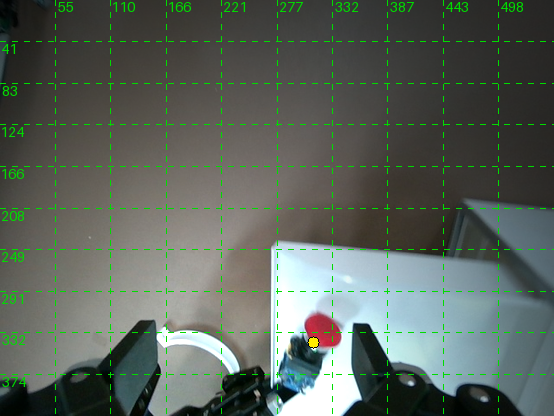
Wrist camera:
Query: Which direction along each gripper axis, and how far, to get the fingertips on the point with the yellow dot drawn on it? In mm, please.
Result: 43 right, 77 down, 130 forward
